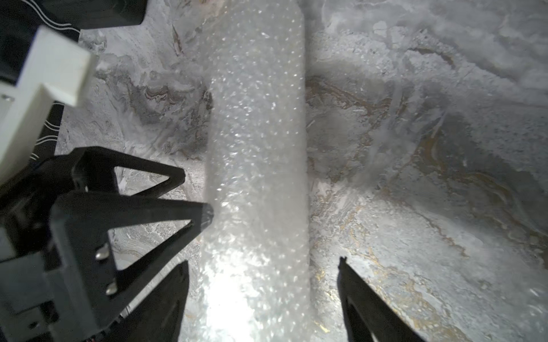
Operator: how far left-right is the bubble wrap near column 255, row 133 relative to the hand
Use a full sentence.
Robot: Measured left/right from the fingertips, the bubble wrap near column 255, row 133 sits 1 cm to the left.
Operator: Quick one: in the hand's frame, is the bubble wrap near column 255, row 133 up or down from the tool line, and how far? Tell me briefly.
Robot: Move the gripper 4 cm up.
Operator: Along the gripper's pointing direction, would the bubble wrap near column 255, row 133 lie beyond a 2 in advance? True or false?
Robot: True
